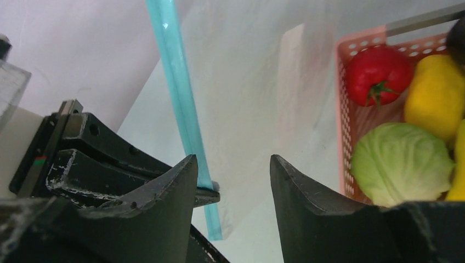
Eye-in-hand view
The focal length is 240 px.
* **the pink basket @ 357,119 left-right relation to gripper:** right
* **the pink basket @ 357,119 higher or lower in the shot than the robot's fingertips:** higher
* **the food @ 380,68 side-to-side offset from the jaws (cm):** right by 18.6
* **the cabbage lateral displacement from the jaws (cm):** right by 17.2
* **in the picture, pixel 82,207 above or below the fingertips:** below
